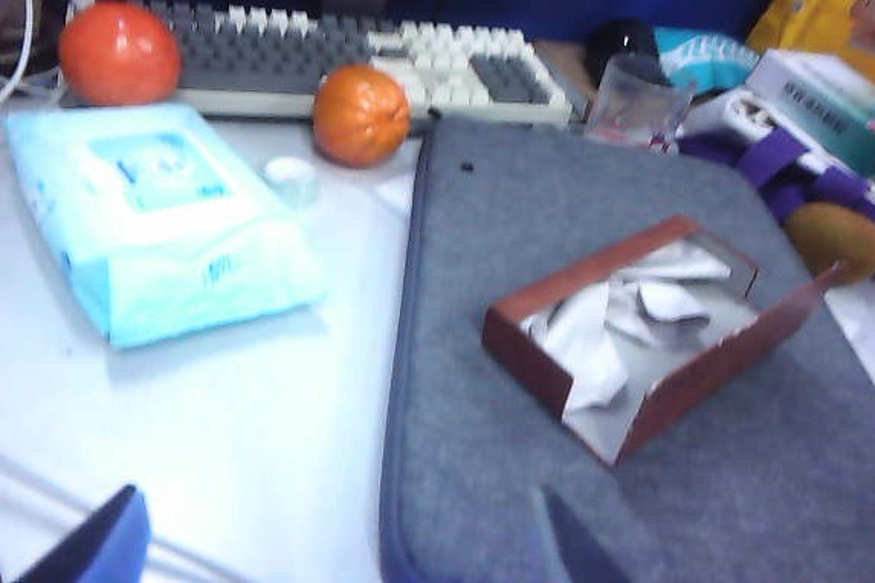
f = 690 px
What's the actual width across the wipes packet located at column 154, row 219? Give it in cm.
About 12.4 centimetres across.
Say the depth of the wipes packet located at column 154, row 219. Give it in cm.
37.7 centimetres or so.
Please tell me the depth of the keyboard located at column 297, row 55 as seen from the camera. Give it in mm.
Its depth is about 600 millimetres.
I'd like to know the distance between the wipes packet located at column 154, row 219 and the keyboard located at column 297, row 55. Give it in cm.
The distance is about 26.7 centimetres.
